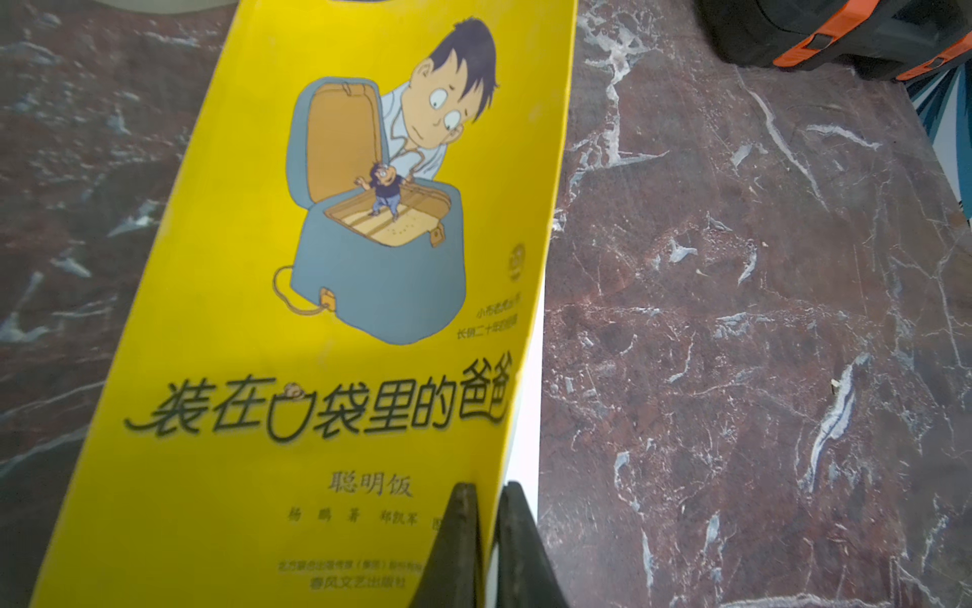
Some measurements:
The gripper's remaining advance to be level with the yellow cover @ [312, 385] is twenty-four millimetres.
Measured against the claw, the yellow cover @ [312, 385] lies left.
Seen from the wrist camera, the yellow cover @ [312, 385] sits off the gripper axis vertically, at seventeen millimetres up.
